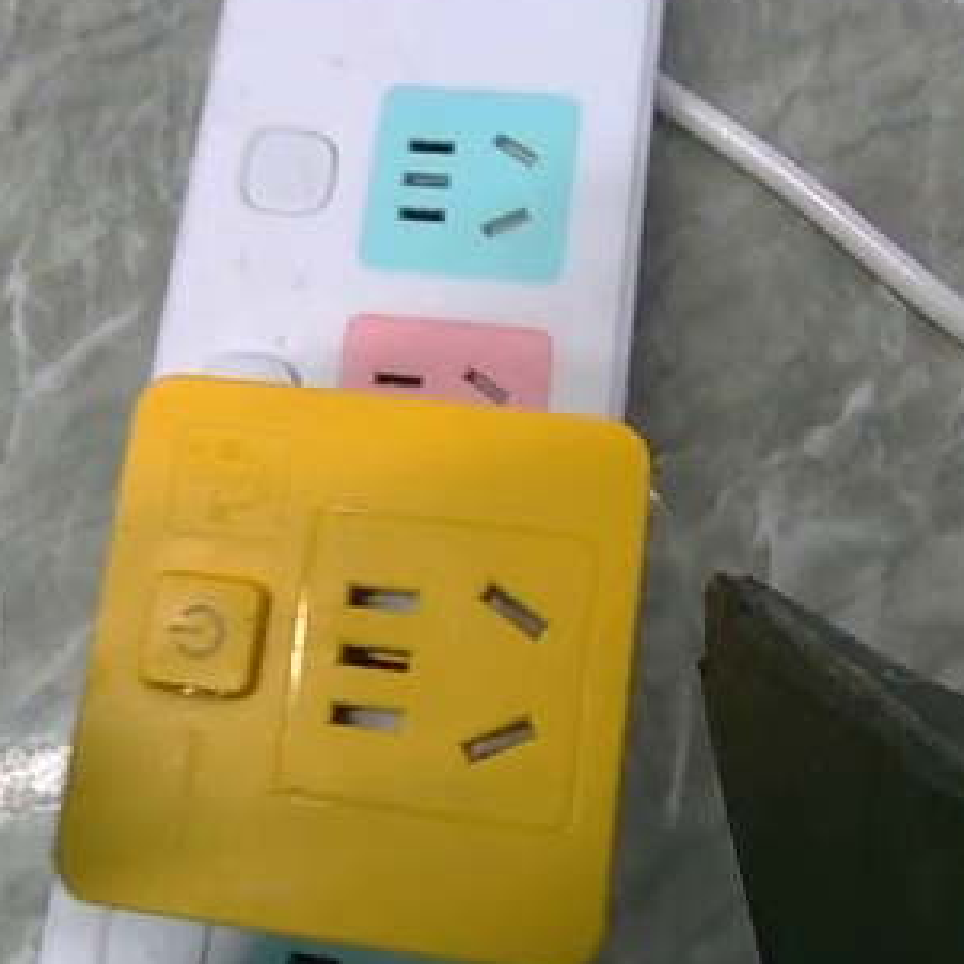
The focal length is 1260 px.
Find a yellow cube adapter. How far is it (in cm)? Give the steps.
Position in the image: (353, 712)
Edges: (325, 937), (392, 400)
Span in the image = sqrt((392 - 325)^2 + (937 - 400)^2) = 541 px
Real span: about 5.7 cm
Depth = focal length * real span / span in the image = 1260 * 5.7 / 541 = 13.3 cm
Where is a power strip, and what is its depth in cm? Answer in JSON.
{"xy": [411, 216], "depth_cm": 21.0}
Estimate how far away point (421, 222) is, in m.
0.21
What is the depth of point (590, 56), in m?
0.21
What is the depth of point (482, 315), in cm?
20.4
